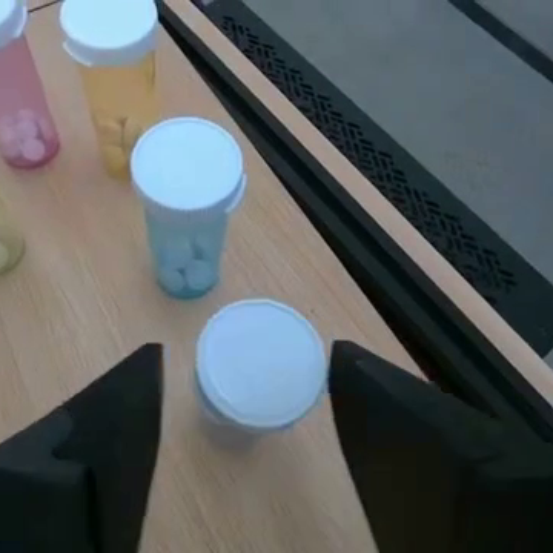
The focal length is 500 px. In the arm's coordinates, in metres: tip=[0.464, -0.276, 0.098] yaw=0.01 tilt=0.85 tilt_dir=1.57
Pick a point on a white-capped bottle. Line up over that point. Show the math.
White-capped bottle: at (260, 366)
Where the gripper would land: (252, 364)
Error right in the picture ≈ 0.001 m
Error up in the picture ≈ -0.003 m
Picture right, in the arm's axes = (cos(yaw), sin(yaw)) = (cos(0.01), sin(0.01)) = (1.000, 0.010)
Picture up, in the arm's axes = (-sin(yaw), cos(yaw)) = (-0.010, 1.000)
Move = error right × picture right + error up × picture up = 0.001 × (1.000, 0.010) + (-0.003) × (-0.010, 1.000) = (0.001, -0.003) m
Target = tip + move = (0.464, -0.276) + (0.001, -0.003) = (0.465, -0.279) m
Distance to move = √(0.001² + (-0.003)²) = 0.003 m
Lined up to begin with (within 0.02 m)? 0.003 < 0.02, so yes
